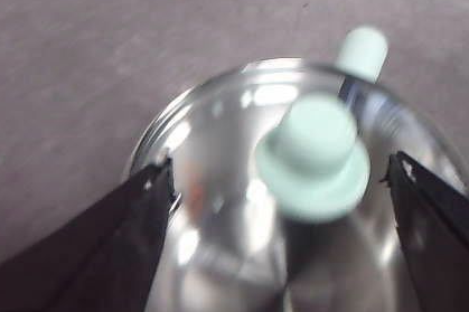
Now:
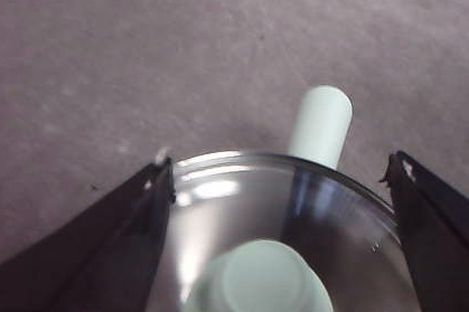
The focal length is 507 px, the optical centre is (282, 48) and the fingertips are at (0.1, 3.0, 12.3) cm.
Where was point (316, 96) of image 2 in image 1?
[357, 34]
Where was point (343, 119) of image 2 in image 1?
[380, 53]
